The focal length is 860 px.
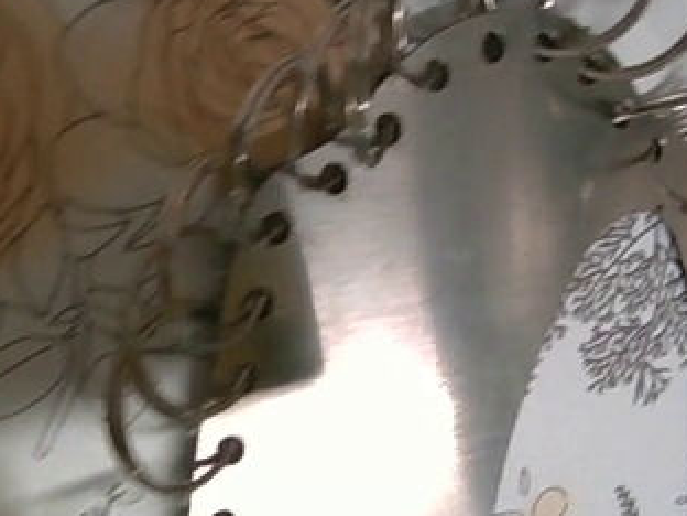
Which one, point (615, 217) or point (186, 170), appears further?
point (615, 217)

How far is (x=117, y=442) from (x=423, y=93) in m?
0.06

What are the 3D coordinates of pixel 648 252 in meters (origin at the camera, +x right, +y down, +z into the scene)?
(0.050, -0.001, 0.142)

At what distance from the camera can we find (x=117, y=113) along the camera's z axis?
96mm

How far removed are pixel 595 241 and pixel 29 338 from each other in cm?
8.6

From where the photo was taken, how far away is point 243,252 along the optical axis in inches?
4.09

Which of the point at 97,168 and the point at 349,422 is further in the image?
the point at 349,422

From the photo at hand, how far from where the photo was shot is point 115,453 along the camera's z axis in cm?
10.5

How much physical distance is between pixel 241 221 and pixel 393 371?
0.106 feet

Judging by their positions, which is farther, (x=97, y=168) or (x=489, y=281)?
(x=489, y=281)

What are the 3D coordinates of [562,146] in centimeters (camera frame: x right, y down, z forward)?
(3.2, -1.6, 12.6)

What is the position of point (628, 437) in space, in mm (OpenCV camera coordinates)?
(50, 31, 150)

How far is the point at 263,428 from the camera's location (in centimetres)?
11.1

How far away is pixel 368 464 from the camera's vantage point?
12.1 cm

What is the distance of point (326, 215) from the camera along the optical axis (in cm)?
10.9

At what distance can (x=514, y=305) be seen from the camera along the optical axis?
12.9 cm

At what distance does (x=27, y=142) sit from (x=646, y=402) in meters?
0.11

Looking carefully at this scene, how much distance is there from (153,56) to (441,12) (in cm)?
3.9

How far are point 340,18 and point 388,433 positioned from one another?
0.06 m

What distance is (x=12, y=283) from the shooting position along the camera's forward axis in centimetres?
9.5

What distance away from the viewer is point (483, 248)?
4.88 inches
